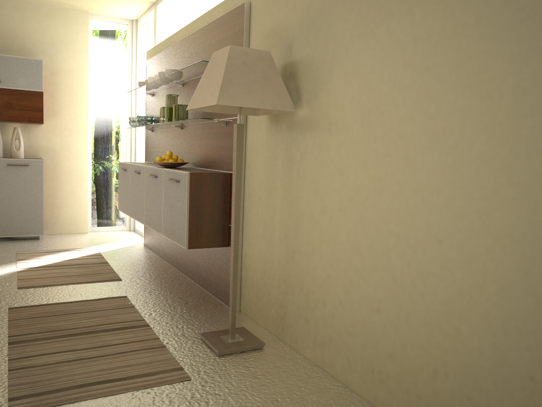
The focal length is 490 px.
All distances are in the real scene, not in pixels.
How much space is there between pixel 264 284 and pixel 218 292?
739 millimetres

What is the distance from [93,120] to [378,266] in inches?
218

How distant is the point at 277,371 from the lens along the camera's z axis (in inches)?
106

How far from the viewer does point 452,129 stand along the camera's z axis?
1.90 metres

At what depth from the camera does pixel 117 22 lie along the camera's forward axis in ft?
22.1

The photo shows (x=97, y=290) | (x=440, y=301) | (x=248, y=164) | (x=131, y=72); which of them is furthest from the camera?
(x=131, y=72)

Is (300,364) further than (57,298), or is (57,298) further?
(57,298)

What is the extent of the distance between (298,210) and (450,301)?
3.91ft

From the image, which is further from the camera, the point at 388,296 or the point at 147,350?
the point at 147,350

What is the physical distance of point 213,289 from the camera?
158 inches

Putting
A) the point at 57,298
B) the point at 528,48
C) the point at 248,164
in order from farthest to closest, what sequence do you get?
1. the point at 57,298
2. the point at 248,164
3. the point at 528,48

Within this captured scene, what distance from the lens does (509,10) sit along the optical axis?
1.68 metres

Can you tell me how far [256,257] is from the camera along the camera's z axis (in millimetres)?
3416

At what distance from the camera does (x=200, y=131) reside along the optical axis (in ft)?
14.0

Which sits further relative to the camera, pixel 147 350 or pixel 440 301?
pixel 147 350

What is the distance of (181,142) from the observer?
4720mm

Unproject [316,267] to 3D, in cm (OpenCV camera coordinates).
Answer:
(26, 36, 276)

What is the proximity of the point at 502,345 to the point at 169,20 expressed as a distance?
16.4 feet

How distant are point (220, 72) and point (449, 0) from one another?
4.09 ft

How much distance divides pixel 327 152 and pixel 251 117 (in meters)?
0.98

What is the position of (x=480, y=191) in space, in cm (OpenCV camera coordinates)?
(78, -4, 179)

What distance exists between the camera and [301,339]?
9.54 ft

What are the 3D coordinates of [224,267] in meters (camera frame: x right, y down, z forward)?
(-0.37, 0.50, 3.83)
